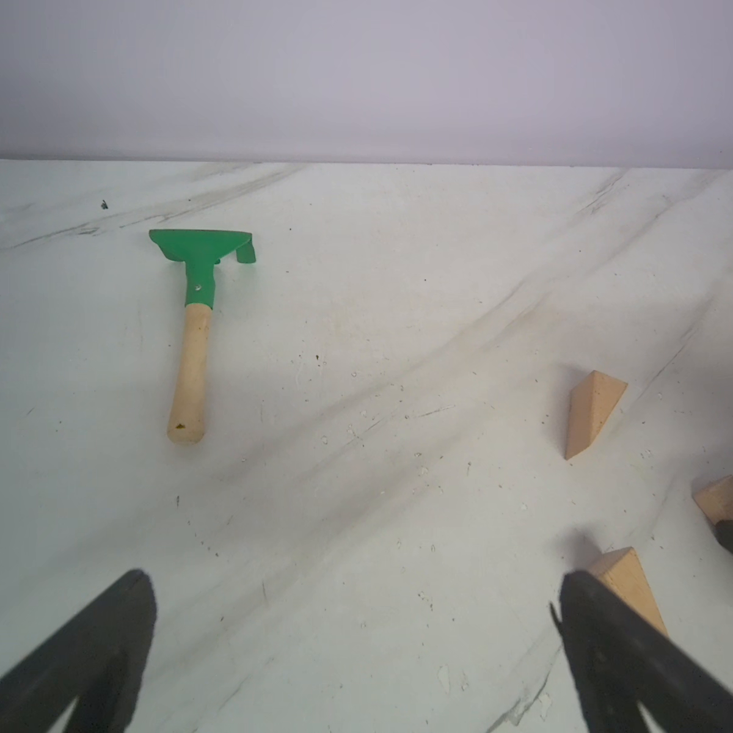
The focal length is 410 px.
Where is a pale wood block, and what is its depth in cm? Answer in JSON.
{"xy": [597, 393], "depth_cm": 28.9}
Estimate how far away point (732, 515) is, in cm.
27.6
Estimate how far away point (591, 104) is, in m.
0.456
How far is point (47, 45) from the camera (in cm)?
34.5
